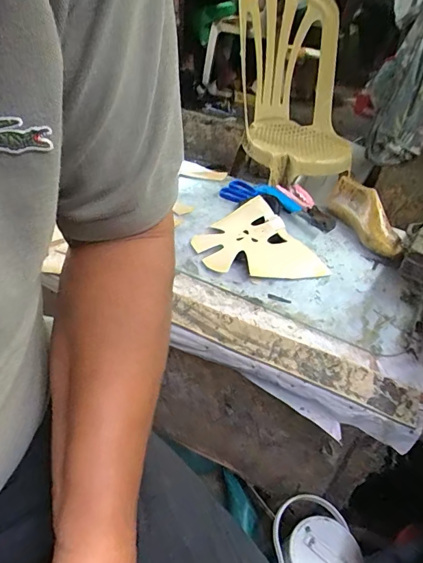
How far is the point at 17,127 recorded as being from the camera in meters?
0.185

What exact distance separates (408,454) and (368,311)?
0.739ft

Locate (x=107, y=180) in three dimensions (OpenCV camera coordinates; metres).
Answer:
(-0.065, -0.063, 0.264)

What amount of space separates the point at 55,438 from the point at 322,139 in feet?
4.603

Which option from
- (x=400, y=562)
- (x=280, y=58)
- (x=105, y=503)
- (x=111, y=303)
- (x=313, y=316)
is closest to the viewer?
(x=105, y=503)

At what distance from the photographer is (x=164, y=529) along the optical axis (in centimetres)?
30.4

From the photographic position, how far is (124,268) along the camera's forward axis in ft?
0.997

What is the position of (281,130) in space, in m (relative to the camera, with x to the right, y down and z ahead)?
(0.248, -0.537, 1.496)

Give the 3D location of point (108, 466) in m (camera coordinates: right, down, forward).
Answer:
(-0.065, 0.116, 0.265)

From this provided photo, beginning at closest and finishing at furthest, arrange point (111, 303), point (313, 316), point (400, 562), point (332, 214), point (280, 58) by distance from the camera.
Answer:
point (111, 303) < point (400, 562) < point (313, 316) < point (332, 214) < point (280, 58)

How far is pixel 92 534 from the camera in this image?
247mm

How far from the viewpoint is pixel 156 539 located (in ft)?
0.977

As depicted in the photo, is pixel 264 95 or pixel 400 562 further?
pixel 264 95

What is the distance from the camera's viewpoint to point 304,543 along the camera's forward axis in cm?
64.2

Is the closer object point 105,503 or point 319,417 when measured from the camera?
point 105,503

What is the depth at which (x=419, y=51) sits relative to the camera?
1221mm

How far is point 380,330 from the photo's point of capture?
63.9cm

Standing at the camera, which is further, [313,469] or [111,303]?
[313,469]

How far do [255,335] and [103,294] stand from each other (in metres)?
0.348

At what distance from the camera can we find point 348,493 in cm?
68.0

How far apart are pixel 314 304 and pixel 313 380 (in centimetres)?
16.5

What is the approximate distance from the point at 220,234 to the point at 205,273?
10.3 cm

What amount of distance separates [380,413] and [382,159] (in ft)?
3.816
